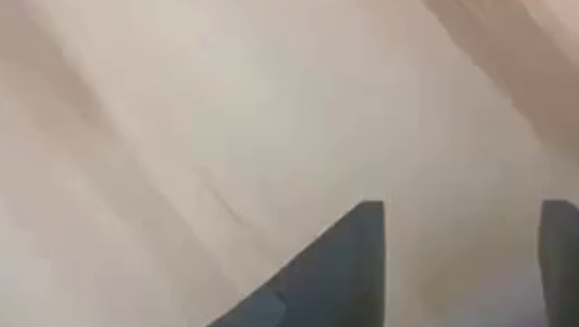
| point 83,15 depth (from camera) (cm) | 23.6 |
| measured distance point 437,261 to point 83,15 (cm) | 14.8 |
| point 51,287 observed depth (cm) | 23.3 |
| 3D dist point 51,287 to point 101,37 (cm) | 8.5 |
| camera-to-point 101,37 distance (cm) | 23.5 |
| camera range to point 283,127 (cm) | 22.4 |
